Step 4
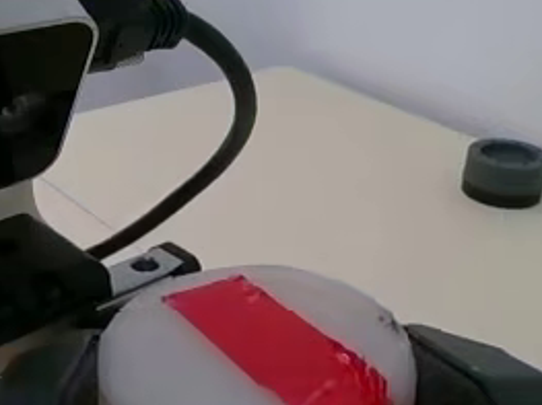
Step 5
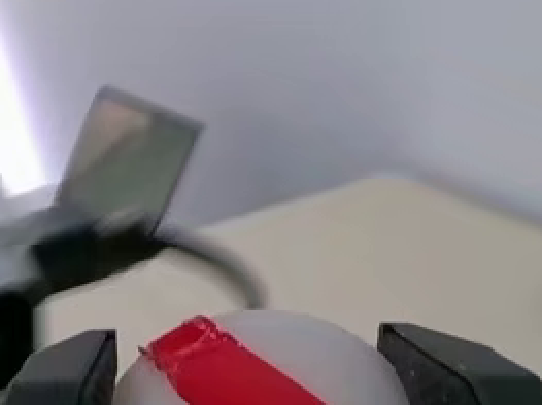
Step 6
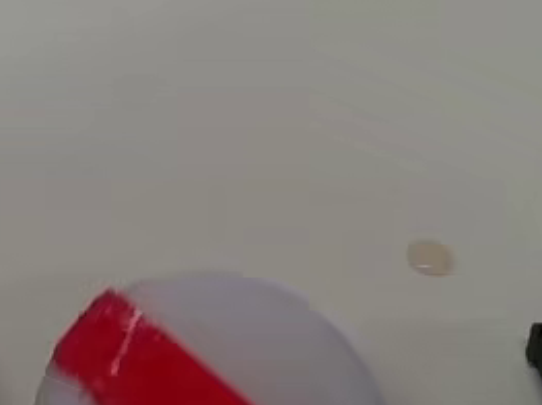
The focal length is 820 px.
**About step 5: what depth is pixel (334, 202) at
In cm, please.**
84.8 cm.

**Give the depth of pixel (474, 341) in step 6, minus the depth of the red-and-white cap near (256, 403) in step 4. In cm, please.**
2.5 cm.

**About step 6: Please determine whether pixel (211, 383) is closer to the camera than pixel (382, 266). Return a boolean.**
True

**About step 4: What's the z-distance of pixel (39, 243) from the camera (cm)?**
16.9 cm.

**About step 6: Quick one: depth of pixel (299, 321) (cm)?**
9.2 cm.

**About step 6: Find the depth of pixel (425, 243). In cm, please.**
11.9 cm.

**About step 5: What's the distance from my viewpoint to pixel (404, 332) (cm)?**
9.7 cm.

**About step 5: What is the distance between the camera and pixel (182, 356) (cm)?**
9.3 cm.

